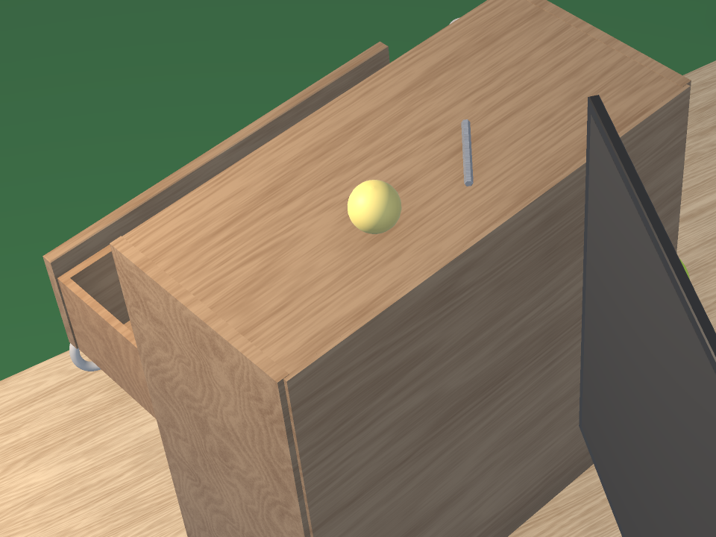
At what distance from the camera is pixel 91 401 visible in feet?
5.438

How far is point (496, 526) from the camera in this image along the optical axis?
1.478 m

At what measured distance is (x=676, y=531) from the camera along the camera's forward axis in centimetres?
114.3

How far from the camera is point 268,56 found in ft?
11.387

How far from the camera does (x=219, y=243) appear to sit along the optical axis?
48.42 inches

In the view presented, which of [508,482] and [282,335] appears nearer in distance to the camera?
[282,335]

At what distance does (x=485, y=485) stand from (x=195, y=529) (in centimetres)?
26.5

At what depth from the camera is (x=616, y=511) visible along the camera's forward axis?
1324mm

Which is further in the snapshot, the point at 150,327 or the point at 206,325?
the point at 150,327

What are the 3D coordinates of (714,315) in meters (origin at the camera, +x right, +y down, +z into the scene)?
(0.360, 0.047, 1.672)

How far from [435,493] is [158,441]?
360 millimetres

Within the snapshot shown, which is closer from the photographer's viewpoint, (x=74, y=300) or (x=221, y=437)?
(x=221, y=437)

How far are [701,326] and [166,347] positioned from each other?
450 millimetres

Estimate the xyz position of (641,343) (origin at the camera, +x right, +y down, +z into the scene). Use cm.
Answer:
(19.4, 5.1, 113.5)

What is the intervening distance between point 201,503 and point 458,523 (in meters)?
0.221

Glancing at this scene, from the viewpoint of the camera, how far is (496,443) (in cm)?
139.6

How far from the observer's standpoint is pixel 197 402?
4.211 feet
